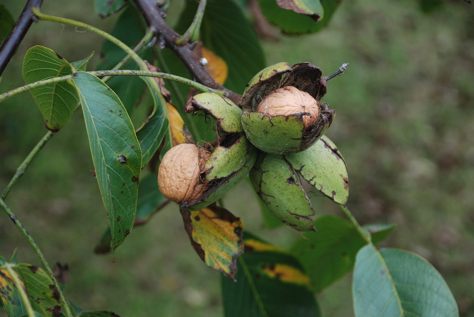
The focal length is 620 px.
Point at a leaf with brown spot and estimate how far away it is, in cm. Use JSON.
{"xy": [216, 237], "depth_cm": 36.7}
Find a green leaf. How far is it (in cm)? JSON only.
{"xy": [111, 152], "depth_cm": 32.2}
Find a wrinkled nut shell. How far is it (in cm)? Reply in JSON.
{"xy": [290, 104], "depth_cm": 31.6}
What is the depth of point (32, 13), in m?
0.359
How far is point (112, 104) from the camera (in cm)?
32.4
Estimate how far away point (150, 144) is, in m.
0.361
